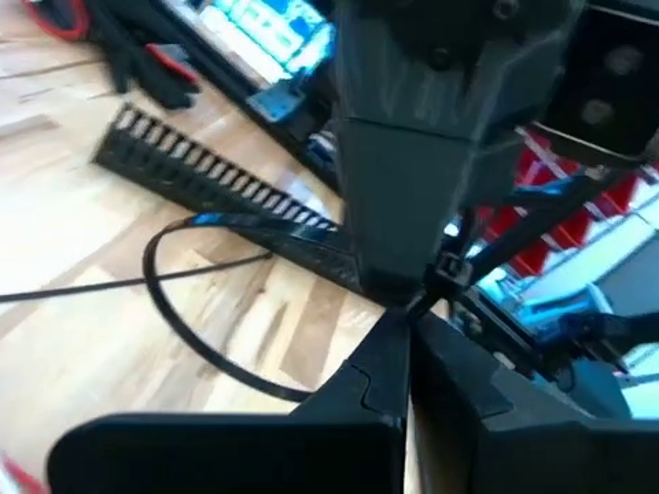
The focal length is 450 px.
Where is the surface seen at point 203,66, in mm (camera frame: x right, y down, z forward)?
(-182, -263, 659)

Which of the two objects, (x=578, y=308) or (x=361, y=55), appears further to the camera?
(x=578, y=308)

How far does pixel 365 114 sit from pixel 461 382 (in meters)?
0.064

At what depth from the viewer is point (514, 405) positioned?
5.9 centimetres

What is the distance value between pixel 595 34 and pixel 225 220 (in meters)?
0.398

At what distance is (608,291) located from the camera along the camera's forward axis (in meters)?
1.760

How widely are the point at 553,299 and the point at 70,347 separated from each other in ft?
6.216

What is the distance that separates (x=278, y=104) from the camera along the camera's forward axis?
0.685 metres

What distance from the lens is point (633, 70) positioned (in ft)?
0.451

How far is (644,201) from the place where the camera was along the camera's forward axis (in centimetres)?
257.4

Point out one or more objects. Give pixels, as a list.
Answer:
- thin black zip tie (183, 328)

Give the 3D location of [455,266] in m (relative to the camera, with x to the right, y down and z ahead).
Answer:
(0.027, 0.004, 0.093)

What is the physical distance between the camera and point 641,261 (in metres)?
1.694

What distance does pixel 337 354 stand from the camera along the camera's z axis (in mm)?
473

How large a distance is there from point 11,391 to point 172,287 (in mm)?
143

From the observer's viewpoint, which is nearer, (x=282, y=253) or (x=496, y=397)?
(x=496, y=397)

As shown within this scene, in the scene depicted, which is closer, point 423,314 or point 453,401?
point 453,401

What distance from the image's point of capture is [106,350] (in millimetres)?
316
